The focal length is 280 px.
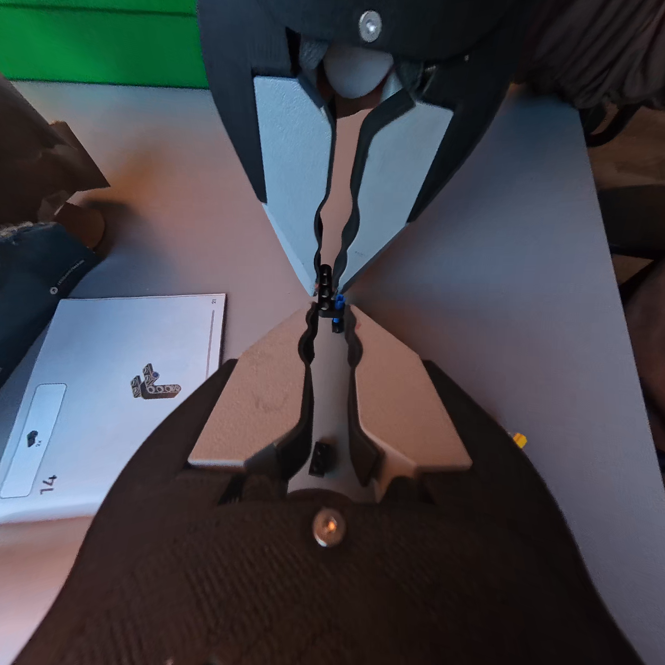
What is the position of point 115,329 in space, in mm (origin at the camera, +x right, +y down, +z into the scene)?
(-131, -2, 169)

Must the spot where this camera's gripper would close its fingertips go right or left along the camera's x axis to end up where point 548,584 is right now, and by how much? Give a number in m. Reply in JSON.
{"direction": "right", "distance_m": 0.035}

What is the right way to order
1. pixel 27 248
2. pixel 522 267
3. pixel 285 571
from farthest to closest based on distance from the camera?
pixel 522 267 → pixel 27 248 → pixel 285 571

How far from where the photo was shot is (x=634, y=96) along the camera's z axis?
232 millimetres

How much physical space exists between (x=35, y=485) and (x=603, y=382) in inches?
12.40

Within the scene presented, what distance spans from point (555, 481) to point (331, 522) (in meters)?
0.159

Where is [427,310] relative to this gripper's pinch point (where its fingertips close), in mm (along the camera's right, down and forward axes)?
(63, 1, 30)

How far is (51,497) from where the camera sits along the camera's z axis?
0.136m

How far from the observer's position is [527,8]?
0.073 metres

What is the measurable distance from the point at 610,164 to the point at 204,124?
1757mm

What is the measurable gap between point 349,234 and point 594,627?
0.131 meters

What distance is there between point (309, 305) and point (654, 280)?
0.923 ft

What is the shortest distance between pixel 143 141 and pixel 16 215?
0.110 metres

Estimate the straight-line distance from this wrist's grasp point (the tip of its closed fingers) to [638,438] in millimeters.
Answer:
188

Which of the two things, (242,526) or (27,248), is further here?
(27,248)

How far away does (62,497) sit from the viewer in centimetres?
13.7

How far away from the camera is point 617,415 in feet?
0.531

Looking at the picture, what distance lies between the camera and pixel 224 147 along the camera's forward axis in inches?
9.06

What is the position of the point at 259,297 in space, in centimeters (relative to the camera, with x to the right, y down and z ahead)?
(-4.8, -2.3, 18.2)

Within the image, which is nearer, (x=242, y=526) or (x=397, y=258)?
(x=242, y=526)

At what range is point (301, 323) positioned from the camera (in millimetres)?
114

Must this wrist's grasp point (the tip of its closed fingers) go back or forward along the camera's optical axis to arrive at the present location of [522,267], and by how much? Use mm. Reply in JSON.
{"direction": "forward", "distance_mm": 44}

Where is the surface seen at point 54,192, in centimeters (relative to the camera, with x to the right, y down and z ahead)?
(-18.7, -9.4, 18.7)

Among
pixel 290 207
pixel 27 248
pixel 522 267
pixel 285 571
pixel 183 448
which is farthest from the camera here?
pixel 522 267

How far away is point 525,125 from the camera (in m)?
0.250

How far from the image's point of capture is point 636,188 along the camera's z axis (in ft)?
0.953

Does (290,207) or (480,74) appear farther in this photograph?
(290,207)
